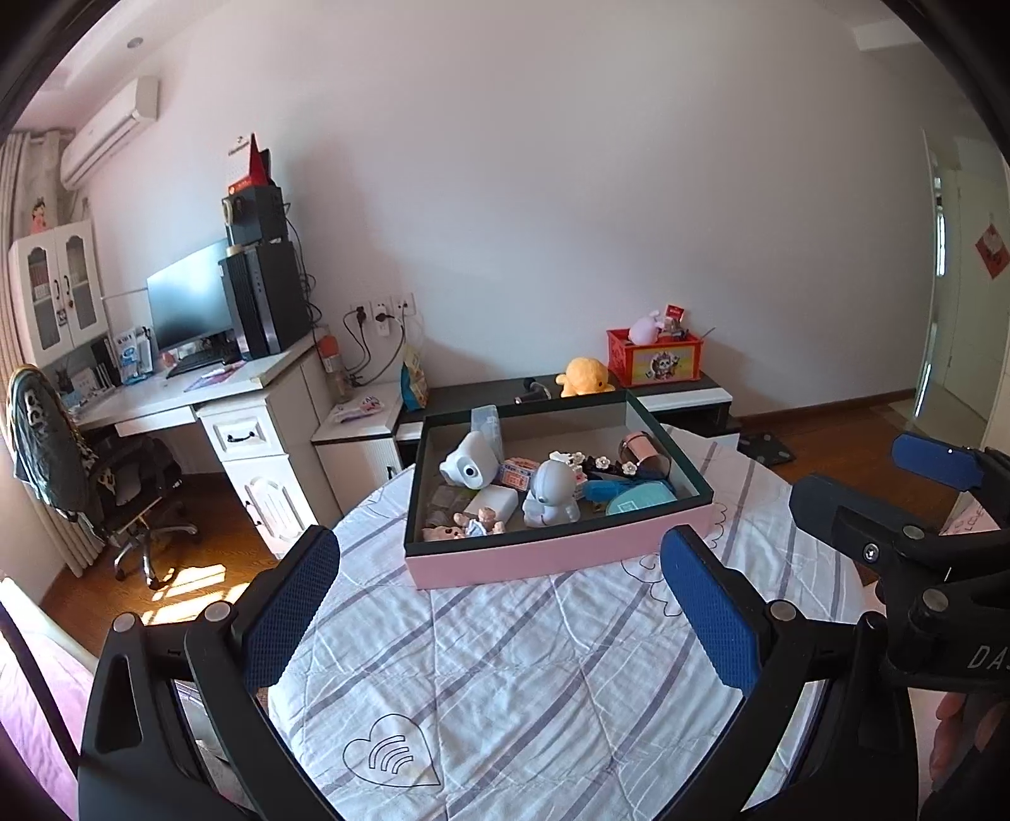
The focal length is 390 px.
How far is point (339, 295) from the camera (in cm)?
137.3
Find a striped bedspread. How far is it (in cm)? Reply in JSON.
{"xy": [569, 696], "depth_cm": 22.0}
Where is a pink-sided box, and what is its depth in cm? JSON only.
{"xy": [594, 423], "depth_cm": 52.9}
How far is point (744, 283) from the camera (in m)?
1.397
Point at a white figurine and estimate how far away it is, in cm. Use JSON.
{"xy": [548, 503], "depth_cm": 35.1}
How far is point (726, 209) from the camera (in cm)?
125.9
